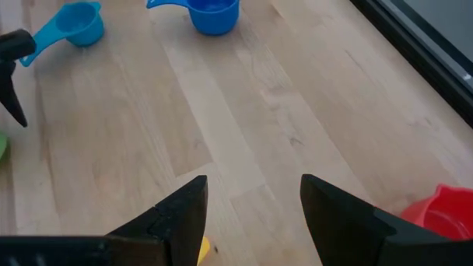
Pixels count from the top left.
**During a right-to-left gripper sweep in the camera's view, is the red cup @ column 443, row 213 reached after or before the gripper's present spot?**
before

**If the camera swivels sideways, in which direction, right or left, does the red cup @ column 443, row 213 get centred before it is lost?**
right

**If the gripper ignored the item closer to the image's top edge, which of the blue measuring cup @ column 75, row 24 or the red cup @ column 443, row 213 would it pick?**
the red cup

